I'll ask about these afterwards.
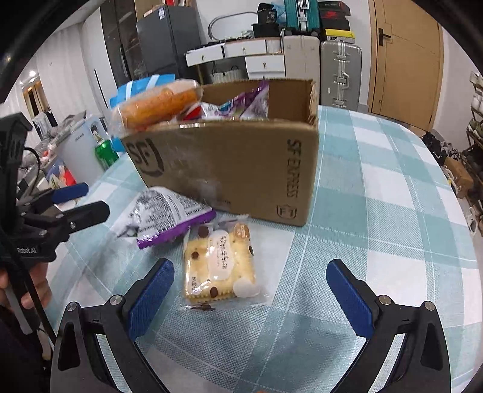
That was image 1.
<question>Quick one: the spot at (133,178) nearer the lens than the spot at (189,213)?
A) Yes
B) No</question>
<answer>B</answer>
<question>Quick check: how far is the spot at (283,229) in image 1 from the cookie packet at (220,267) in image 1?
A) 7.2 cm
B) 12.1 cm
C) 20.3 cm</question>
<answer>A</answer>
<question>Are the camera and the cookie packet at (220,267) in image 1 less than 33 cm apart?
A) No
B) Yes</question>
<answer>B</answer>
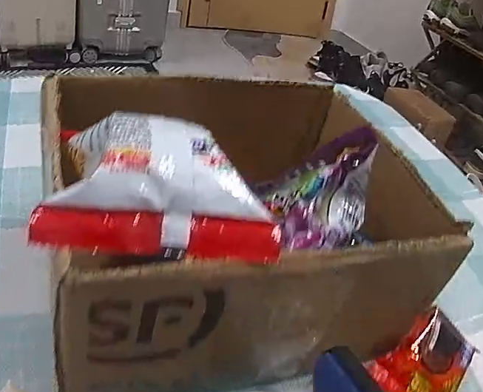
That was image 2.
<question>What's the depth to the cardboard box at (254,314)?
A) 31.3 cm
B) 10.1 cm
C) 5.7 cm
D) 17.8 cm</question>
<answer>D</answer>
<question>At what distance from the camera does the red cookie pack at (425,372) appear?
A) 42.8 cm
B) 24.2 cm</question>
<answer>B</answer>
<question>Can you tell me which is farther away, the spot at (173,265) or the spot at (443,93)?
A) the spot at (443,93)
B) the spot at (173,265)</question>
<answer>A</answer>
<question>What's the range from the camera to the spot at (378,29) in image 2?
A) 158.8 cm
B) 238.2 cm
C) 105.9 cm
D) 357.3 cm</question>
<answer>B</answer>
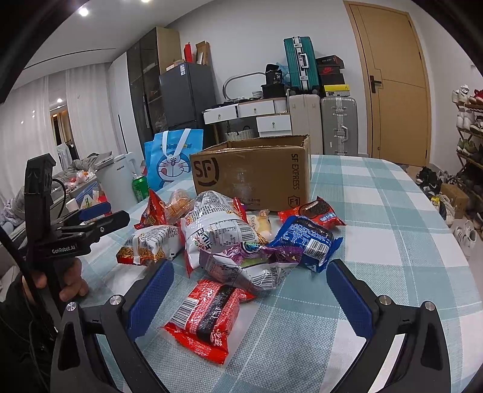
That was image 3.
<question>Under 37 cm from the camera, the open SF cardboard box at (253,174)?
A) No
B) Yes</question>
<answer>B</answer>
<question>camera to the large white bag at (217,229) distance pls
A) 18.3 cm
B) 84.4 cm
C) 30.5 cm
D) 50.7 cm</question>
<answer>A</answer>
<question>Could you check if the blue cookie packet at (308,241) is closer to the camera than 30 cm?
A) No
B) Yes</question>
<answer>B</answer>
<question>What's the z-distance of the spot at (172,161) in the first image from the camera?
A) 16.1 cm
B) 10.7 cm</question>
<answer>A</answer>
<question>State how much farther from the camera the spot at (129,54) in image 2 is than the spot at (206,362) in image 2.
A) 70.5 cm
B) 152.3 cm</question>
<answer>B</answer>
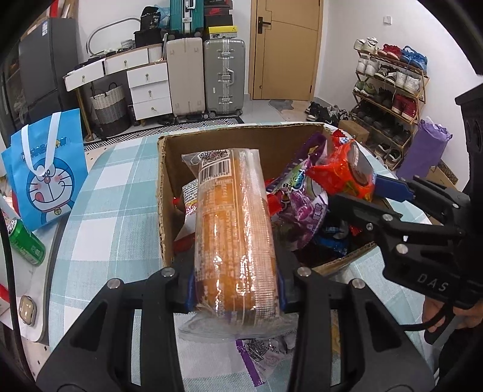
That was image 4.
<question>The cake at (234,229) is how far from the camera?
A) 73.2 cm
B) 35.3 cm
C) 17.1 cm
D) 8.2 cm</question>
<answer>D</answer>
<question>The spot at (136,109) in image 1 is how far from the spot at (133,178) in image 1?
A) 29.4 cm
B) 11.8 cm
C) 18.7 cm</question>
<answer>C</answer>
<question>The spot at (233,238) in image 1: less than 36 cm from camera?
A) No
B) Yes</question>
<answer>B</answer>
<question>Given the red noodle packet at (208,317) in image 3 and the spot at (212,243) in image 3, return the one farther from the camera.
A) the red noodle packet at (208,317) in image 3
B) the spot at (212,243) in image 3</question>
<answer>B</answer>
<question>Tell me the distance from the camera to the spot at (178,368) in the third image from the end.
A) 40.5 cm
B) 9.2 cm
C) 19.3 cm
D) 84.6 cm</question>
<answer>C</answer>
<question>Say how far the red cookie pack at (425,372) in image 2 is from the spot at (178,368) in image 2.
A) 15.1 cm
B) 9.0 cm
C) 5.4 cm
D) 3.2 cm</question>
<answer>A</answer>
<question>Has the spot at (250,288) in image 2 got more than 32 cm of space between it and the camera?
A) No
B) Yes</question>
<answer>A</answer>
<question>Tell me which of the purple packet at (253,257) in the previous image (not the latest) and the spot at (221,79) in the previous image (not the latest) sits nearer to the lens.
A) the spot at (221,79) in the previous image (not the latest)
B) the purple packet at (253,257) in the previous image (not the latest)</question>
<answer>B</answer>
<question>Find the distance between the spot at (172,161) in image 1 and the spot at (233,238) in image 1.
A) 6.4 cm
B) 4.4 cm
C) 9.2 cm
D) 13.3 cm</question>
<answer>C</answer>
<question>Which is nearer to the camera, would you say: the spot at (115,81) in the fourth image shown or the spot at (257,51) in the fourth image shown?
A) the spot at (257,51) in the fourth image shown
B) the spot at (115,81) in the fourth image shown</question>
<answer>B</answer>
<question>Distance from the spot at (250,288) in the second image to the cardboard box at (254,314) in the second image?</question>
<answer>1.9 cm.</answer>
